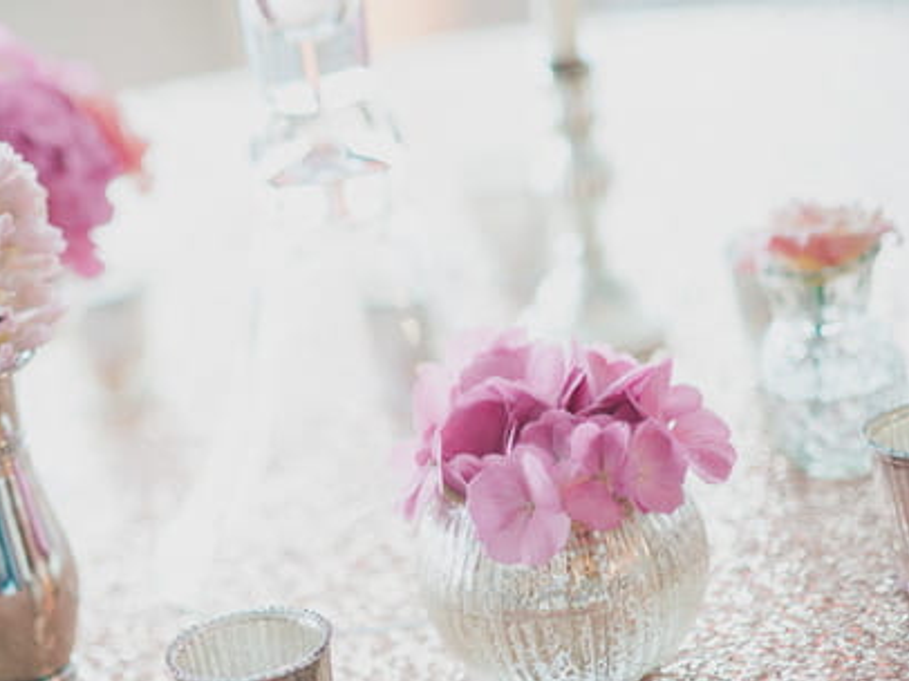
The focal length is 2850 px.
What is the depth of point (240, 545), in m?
1.248
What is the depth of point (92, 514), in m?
1.347
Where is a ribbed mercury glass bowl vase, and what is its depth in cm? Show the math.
Position in the image: (565, 601)
Edges: (426, 605), (701, 596)
Apparent size = √((701 − 426)² + (605 − 596)²) = 275 px
Physical size ≈ 10.0 cm
Distance from the camera = focal length × physical size / apparent size = 2850 × 10.0 / 275 = 103.6 cm
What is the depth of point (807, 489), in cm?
120.6
